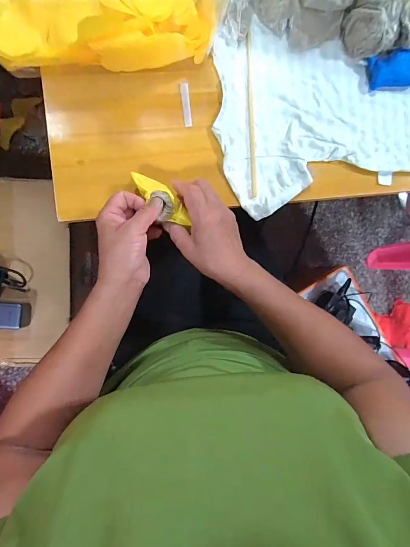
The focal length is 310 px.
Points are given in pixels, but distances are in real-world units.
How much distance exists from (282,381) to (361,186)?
32.0 cm

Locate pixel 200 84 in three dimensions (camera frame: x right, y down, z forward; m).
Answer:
(-0.006, -0.259, 0.421)

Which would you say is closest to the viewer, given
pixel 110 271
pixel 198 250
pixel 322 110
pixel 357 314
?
pixel 110 271

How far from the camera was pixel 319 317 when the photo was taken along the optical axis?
36.7 cm

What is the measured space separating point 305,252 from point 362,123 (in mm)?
558

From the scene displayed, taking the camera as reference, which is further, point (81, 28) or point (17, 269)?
point (17, 269)

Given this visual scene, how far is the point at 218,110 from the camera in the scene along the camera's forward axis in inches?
16.67

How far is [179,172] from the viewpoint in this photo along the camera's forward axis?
42.4 cm

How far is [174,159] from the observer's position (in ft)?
1.38

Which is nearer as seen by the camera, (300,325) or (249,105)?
(300,325)

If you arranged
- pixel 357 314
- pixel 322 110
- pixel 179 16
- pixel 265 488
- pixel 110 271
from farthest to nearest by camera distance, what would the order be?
pixel 357 314 > pixel 322 110 > pixel 179 16 > pixel 110 271 > pixel 265 488

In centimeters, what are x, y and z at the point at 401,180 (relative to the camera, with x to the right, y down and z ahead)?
(28.7, -13.7, 45.6)

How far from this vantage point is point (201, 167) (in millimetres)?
427

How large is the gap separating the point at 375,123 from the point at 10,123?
914 millimetres

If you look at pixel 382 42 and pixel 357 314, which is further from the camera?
pixel 357 314

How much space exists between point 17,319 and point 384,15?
2.626 feet

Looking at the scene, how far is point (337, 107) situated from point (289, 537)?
49.1 centimetres

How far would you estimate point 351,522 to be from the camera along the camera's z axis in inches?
7.01

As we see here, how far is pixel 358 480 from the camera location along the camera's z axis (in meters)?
0.20

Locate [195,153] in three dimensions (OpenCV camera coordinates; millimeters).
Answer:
(-14, -164, 424)

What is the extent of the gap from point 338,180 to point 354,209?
24.10 inches

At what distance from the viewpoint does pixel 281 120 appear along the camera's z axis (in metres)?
0.43

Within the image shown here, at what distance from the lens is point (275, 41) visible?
43.5cm
